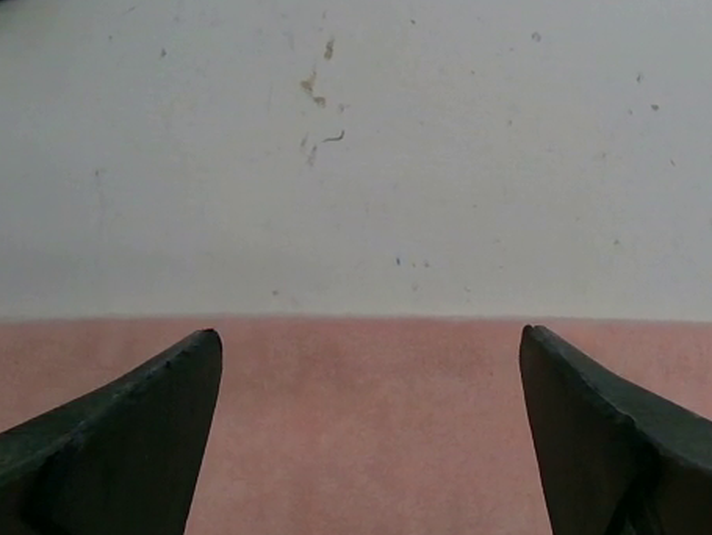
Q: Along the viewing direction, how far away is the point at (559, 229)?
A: 40.6 cm
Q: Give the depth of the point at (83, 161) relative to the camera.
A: 36.3 cm
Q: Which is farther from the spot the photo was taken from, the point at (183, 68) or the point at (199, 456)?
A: the point at (183, 68)
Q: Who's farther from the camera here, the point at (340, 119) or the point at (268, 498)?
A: the point at (340, 119)
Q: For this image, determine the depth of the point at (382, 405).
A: 35.3 cm
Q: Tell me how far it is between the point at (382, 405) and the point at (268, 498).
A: 7.8 cm
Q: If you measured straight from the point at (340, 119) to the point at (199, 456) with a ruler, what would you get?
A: 30.1 cm
